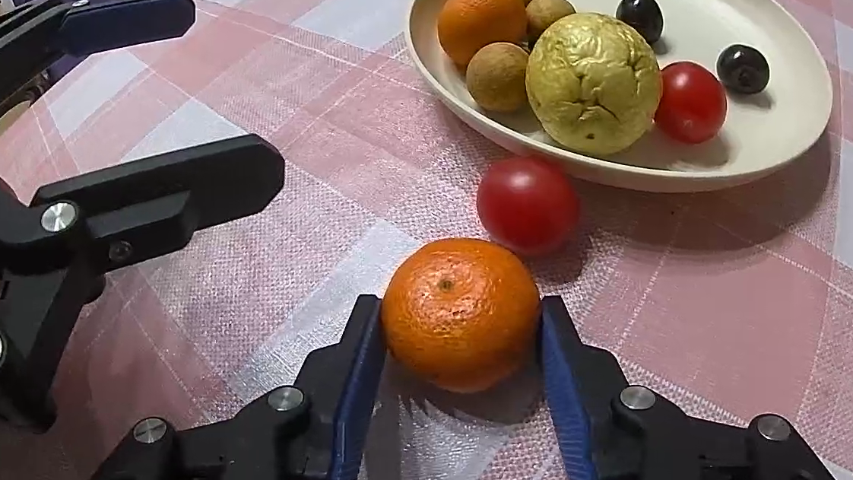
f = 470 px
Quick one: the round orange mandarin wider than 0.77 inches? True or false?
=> True
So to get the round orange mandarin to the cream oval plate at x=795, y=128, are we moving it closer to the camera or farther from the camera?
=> farther
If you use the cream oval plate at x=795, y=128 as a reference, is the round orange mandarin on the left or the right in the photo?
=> left
